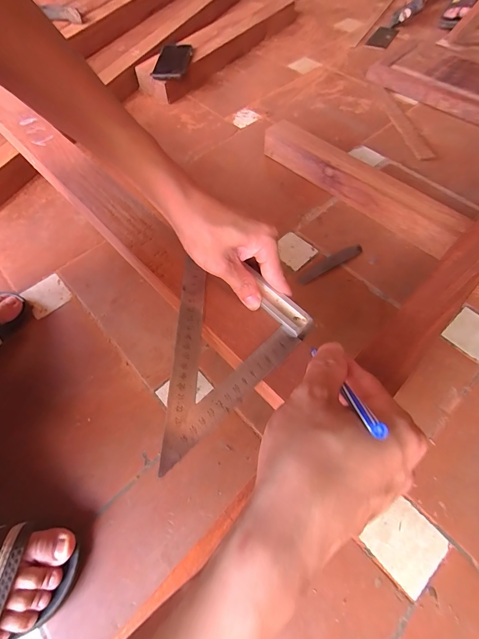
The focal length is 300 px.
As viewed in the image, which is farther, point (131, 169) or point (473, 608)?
point (473, 608)

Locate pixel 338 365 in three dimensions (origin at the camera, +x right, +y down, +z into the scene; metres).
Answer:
(0.065, 0.030, 0.199)

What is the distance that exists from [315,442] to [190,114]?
2.834ft

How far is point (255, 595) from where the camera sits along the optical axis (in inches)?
4.38

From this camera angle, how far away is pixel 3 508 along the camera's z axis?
36.9 cm

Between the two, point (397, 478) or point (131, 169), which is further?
point (131, 169)

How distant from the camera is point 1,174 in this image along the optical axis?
58.1 centimetres

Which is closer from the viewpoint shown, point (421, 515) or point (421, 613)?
point (421, 613)

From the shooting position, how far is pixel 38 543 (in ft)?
1.077

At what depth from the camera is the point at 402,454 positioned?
0.500 feet

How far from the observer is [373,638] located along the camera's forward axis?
312 millimetres

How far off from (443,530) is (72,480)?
45.6 cm

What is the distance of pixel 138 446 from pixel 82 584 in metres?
0.148

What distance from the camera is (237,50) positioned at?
0.881 m

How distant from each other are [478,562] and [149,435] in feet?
1.351

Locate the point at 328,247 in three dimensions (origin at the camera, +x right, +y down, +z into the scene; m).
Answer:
(0.164, -0.132, 0.558)

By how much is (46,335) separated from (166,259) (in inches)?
11.26

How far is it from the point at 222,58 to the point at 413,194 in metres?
0.704

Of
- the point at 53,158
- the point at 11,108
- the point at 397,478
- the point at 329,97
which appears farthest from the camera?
the point at 329,97

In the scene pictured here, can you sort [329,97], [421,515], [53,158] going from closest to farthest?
[421,515] < [53,158] < [329,97]

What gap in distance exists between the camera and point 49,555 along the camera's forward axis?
32.6 centimetres

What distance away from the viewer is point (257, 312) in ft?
1.023

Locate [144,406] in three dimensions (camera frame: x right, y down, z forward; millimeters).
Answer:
(-134, 122, 428)
